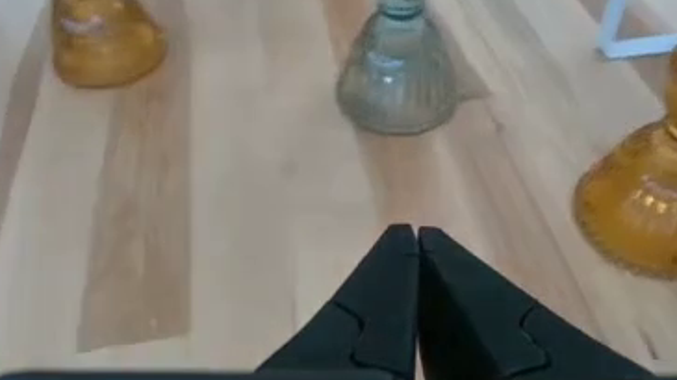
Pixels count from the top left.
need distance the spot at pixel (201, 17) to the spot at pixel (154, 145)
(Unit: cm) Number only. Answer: 11.8
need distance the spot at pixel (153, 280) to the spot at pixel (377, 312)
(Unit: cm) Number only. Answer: 21.4
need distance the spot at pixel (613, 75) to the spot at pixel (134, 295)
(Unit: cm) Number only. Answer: 28.5
